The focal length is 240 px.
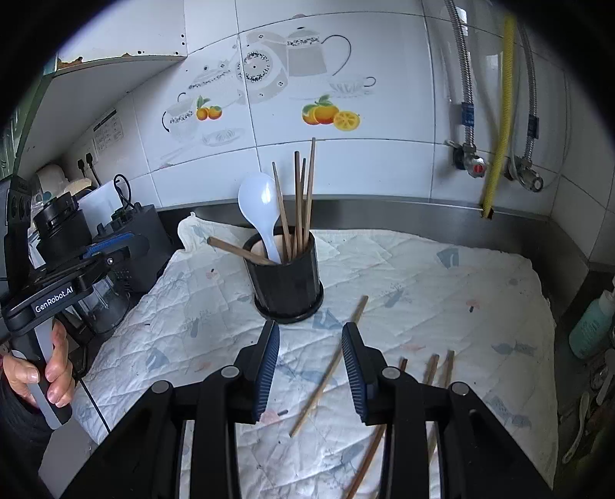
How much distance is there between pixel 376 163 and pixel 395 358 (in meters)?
0.325

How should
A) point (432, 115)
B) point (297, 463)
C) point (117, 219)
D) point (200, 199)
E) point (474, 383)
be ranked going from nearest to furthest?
point (297, 463) → point (474, 383) → point (432, 115) → point (117, 219) → point (200, 199)

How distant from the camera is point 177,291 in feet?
1.421

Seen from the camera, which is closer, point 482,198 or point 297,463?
point 297,463

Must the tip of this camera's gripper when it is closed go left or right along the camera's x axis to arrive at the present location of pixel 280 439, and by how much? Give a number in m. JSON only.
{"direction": "left", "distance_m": 0.033}

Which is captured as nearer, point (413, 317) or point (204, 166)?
point (413, 317)

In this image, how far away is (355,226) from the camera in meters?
0.445

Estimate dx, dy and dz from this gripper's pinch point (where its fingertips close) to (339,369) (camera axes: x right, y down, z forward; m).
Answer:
(0.039, 0.097, 0.152)

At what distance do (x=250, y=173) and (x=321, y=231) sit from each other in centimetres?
19.3

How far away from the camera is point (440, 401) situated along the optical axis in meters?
0.062

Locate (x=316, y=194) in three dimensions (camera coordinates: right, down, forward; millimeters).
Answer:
(15, -141, 451)

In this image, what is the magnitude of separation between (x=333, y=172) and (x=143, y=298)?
481 millimetres

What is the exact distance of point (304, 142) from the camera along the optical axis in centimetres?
39.1

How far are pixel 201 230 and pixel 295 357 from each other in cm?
38.7

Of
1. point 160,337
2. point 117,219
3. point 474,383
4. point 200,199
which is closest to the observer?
point 474,383

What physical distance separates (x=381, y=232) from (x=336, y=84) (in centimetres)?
28.7

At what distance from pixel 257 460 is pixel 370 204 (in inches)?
16.96

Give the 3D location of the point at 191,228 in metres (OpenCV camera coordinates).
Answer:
(-0.280, -0.088, 0.513)

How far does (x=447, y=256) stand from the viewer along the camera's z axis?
0.388 metres

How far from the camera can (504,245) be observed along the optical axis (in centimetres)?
37.2

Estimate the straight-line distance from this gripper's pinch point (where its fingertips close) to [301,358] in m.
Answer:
0.194

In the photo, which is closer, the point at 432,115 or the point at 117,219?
the point at 432,115

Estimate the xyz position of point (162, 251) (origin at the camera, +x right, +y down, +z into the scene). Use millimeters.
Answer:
(-358, -33, 495)

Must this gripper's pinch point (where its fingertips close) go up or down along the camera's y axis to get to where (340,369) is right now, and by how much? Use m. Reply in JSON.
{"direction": "down", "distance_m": 0.097}

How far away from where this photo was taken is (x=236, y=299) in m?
0.403

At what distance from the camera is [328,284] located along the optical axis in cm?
41.1

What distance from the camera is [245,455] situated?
0.642 feet
